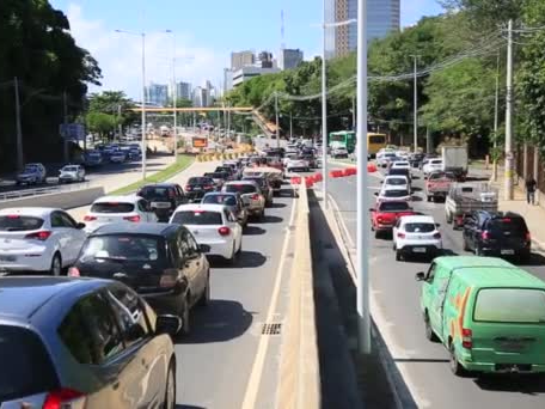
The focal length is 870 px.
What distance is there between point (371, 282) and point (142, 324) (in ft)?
52.4

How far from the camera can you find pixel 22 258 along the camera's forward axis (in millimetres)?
18225

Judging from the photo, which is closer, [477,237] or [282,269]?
[282,269]

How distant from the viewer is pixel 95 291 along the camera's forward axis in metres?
6.48

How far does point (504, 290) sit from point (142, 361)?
7.39 meters

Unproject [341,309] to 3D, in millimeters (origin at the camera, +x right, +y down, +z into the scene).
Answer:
(1424, 2168, 18069)

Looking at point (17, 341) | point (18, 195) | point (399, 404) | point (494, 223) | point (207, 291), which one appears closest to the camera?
point (17, 341)

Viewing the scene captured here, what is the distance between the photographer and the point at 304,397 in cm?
751

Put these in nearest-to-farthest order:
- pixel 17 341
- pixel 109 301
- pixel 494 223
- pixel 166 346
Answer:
pixel 17 341 < pixel 109 301 < pixel 166 346 < pixel 494 223

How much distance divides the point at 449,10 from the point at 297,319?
196 feet

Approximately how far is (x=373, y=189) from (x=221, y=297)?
42.2 meters

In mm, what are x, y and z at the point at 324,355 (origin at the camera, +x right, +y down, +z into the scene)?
(765, 2227, 12834)

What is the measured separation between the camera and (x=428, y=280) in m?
16.0

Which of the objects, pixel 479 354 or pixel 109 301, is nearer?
pixel 109 301

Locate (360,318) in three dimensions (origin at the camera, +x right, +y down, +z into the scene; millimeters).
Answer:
(1292, 1680, 12838)

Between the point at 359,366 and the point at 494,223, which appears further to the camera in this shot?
the point at 494,223

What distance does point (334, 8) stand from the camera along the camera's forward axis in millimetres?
42488

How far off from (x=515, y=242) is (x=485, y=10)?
3998cm

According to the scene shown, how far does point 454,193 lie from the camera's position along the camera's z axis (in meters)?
37.9

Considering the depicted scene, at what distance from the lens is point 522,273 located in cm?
1362

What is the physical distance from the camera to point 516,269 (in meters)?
14.0

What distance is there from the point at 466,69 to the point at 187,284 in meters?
67.8

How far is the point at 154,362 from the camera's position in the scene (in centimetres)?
713
